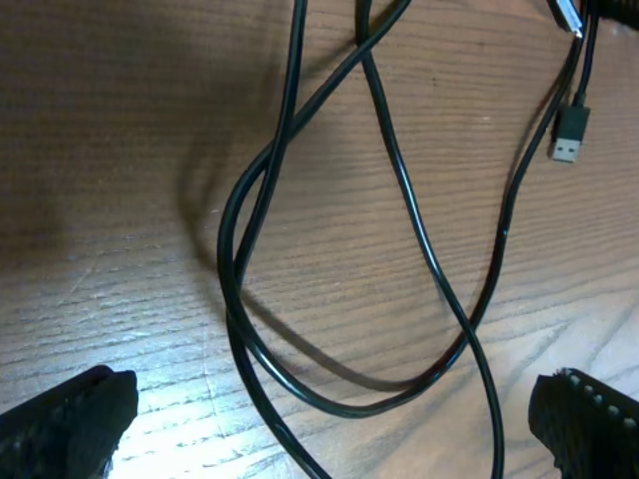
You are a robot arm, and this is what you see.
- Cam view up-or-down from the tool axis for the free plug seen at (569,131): up
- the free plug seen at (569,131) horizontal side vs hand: right
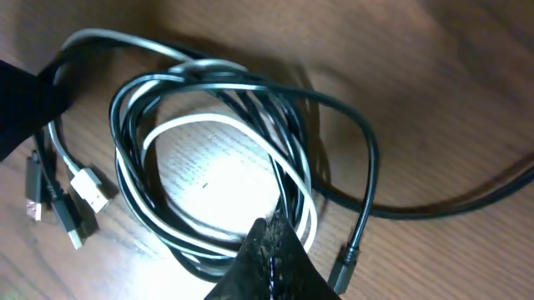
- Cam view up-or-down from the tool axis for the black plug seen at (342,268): down
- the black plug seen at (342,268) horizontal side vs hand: right
